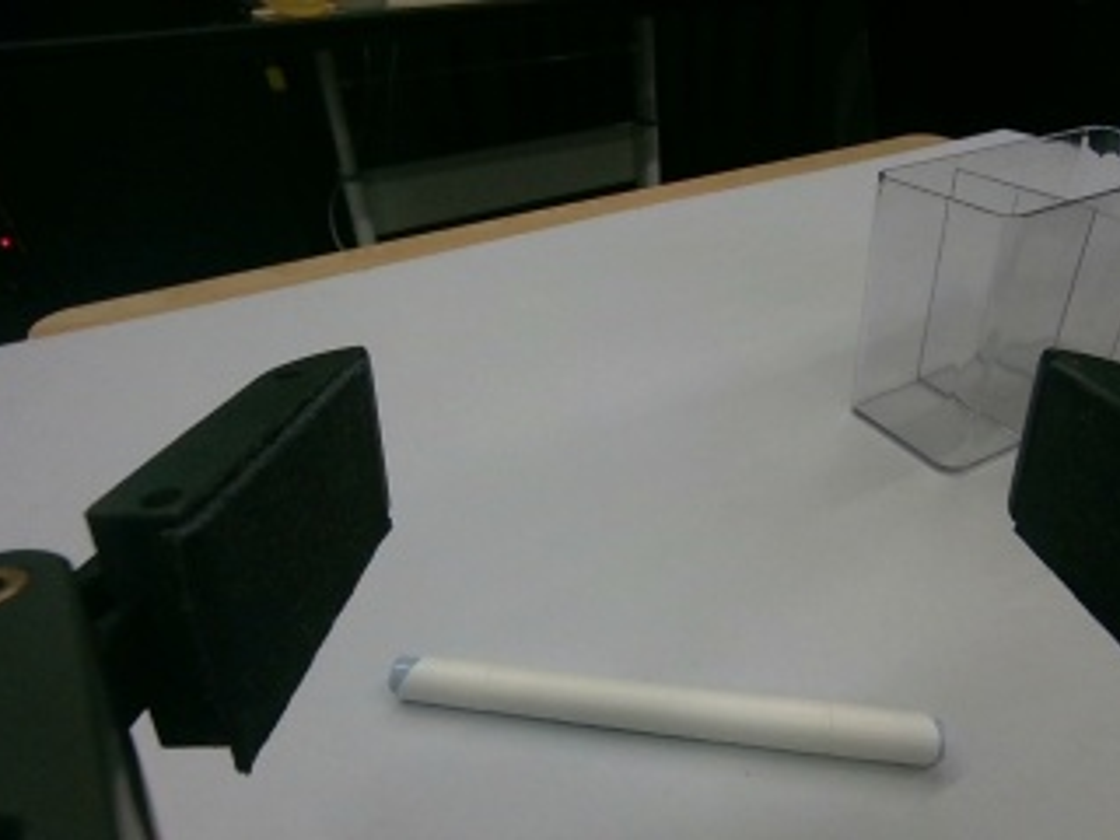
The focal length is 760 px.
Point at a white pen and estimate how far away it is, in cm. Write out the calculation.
Pixel: (841, 729)
Edges: (390, 677), (939, 742)
Apparent size = sqrt((939 - 390)^2 + (742 - 677)^2) = 553 px
Physical size ≈ 14.9 cm
Depth = focal length * physical size / apparent size = 760 * 14.9 / 553 = 20.5 cm
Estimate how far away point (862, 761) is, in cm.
19.9
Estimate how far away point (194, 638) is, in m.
0.063
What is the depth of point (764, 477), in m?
0.300
